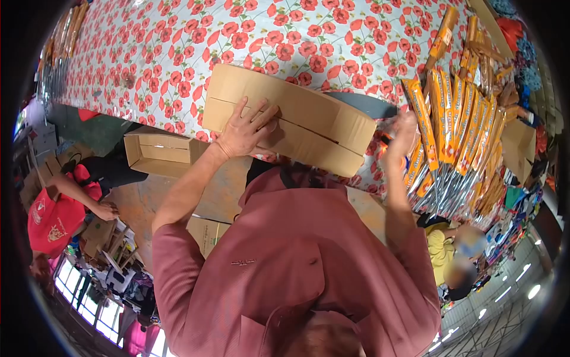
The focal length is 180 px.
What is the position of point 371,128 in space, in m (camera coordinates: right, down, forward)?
(0.201, -0.118, 0.421)

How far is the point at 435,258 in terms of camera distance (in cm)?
78.1

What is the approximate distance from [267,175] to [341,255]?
35.0cm

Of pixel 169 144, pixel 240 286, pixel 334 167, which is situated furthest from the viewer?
pixel 169 144

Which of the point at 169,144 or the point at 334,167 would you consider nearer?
the point at 334,167

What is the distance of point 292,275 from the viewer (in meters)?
0.21

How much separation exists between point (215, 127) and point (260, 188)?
0.653ft

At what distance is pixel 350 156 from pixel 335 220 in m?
0.22

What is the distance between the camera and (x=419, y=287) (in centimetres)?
17.0

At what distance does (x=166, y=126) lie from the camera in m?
0.49

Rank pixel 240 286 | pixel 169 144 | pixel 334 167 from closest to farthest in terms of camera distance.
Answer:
pixel 240 286 < pixel 334 167 < pixel 169 144

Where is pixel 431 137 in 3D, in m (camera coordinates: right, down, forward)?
(0.459, -0.125, 0.462)

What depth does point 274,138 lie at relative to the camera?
1.405ft

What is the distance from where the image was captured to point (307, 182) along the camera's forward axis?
1.591 feet

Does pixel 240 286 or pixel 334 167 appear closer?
pixel 240 286

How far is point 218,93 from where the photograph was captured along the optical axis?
358 millimetres

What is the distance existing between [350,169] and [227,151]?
31.5 cm

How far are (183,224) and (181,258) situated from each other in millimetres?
92

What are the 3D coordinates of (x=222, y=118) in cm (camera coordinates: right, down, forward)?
(-15.9, -13.2, 38.9)

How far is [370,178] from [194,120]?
633 millimetres

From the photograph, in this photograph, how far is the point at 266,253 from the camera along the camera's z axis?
24.3cm

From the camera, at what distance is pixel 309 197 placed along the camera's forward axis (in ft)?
1.07
